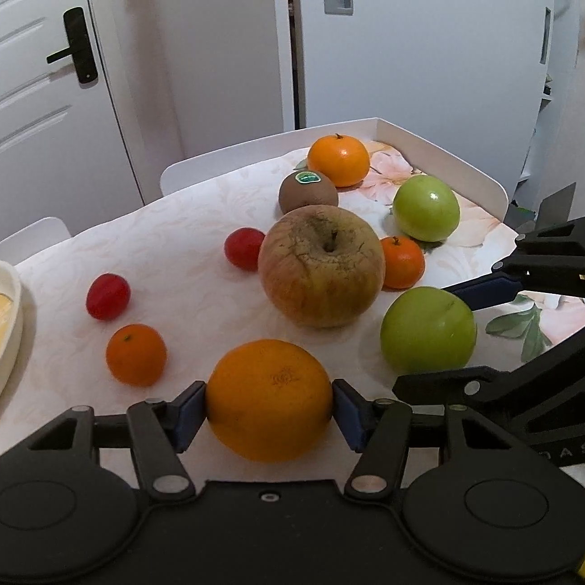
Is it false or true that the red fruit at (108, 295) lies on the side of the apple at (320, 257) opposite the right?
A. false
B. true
B. true
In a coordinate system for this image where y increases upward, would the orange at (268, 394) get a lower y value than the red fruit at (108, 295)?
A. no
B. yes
B. yes
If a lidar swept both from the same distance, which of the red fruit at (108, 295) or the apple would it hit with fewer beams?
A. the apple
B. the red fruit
B. the red fruit
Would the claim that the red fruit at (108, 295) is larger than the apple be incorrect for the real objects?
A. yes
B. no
A. yes
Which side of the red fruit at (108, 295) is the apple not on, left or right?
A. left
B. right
A. left
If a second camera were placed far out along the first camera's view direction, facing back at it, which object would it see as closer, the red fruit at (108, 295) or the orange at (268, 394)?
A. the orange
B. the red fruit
B. the red fruit
